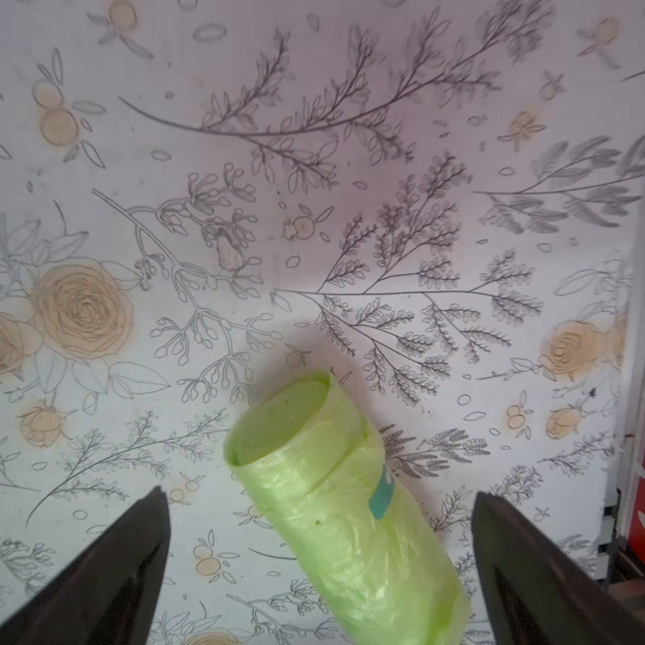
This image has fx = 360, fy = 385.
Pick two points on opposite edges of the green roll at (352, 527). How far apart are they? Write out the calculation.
True size ≈ 5.8 cm
Edge pixels: (300, 564), (407, 490)
Size in the image = √((407 − 300)² + (564 − 490)²) = 130 px
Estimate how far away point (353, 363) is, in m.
0.171
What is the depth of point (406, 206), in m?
0.153
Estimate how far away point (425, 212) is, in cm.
15.4
